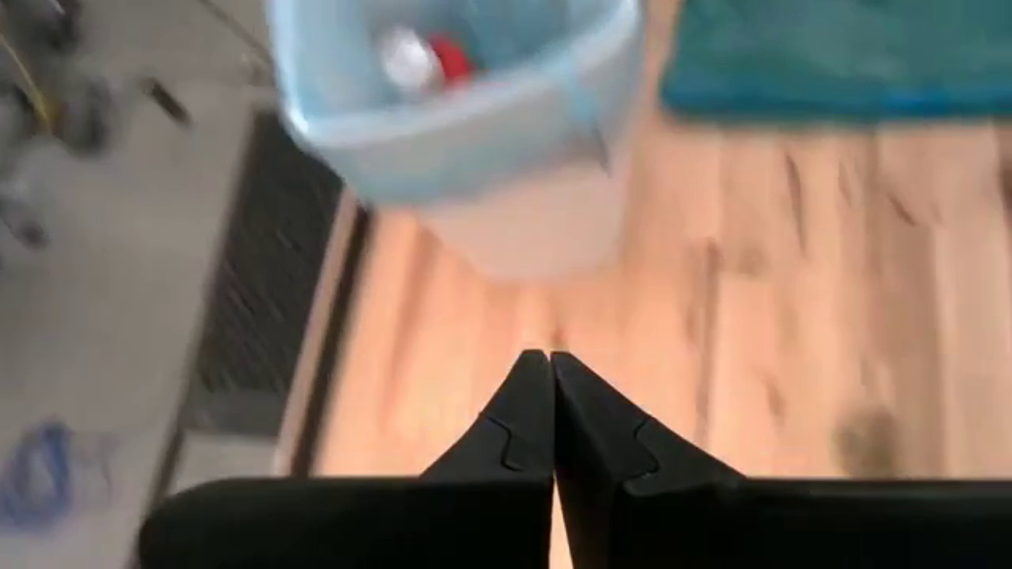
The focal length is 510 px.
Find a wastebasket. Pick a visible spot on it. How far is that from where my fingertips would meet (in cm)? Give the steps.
Where the fingertips would meet: pixel (558, 380), depth: about 11.0 cm
Wastebasket: pixel (497, 157), depth: about 25.9 cm
Ahead = object depth - fingertip depth = 25.9 - 11.0 = 14.9 cm
Right of the fingertips: about -1.7 cm
Down from the fingertips: about -8.6 cm
Total distance = sqrt(ahead^2 + right^2 + down^2) = sqrt(14.9^2 + (-1.7)^2 + (-8.6)^2) = 17.3 cm
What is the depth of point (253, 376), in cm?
77.4
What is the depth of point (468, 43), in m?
0.41
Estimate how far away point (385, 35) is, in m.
0.33
